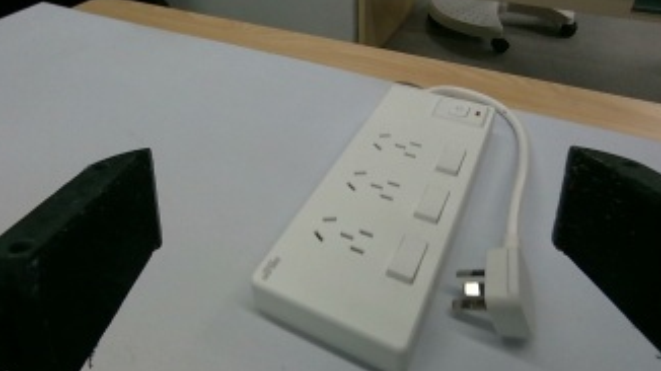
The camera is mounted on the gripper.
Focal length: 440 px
Depth reading at the power strip at (376, 224) in mm? No need to be exact.
254 mm
I'm curious how wide the power strip at (376, 224) is. I need it in mm. No need to be exact.
83 mm
